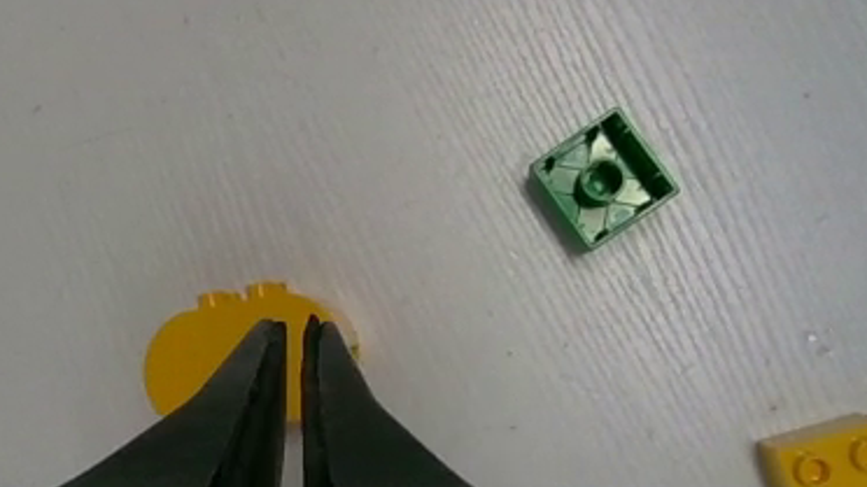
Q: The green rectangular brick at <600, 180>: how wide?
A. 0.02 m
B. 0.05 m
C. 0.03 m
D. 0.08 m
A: C.
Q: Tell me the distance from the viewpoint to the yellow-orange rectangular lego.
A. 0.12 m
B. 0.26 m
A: B.
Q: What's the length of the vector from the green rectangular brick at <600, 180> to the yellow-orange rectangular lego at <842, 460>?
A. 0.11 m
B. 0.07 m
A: A.
